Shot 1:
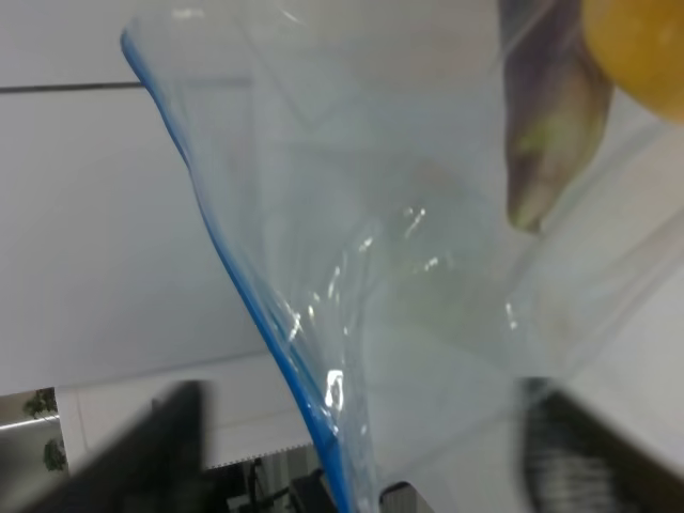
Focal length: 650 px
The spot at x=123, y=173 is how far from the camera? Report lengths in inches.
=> Approx. 22.9in.
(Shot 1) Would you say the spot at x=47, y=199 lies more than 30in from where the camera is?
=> No.
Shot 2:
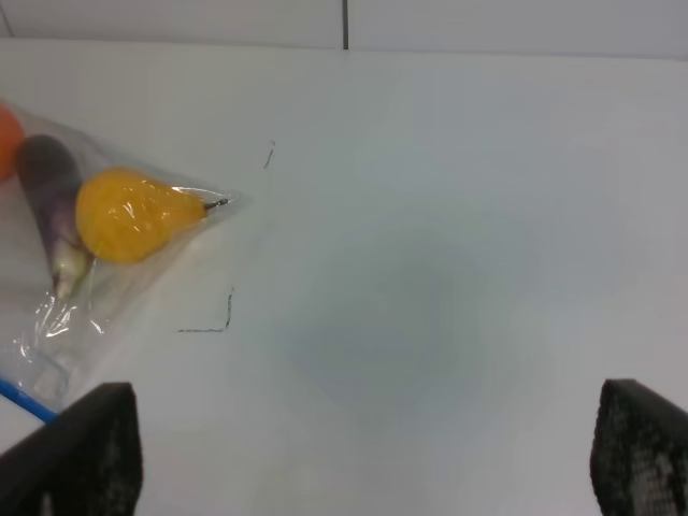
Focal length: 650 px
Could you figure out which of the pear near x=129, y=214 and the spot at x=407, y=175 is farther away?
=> The spot at x=407, y=175.
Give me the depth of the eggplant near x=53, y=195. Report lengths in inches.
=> Approx. 21.4in.
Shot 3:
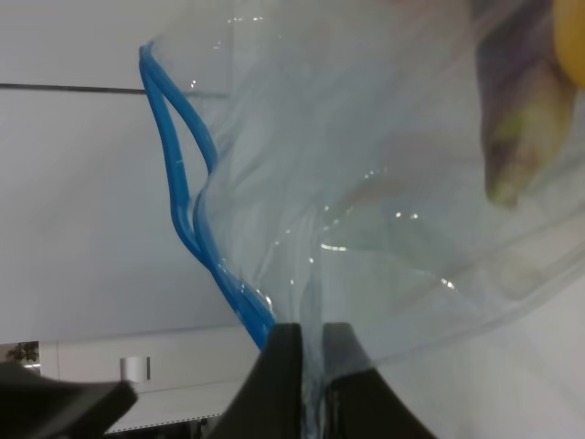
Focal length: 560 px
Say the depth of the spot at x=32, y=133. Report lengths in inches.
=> Approx. 24.3in.
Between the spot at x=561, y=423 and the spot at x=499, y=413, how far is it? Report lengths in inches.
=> Approx. 1.6in.
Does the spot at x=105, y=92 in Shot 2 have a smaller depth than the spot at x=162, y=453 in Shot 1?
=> No.
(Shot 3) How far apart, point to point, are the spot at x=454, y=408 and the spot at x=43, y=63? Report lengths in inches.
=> Approx. 20.2in.
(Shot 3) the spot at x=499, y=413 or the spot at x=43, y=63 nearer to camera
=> The spot at x=499, y=413.
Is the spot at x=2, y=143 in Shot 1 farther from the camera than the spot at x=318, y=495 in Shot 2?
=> Yes.
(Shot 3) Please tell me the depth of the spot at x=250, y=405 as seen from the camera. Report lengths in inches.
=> Approx. 3.3in.
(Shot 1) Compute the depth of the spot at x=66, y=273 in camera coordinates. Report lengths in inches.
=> Approx. 24.2in.
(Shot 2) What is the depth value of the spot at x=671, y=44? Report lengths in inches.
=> Approx. 26.4in.
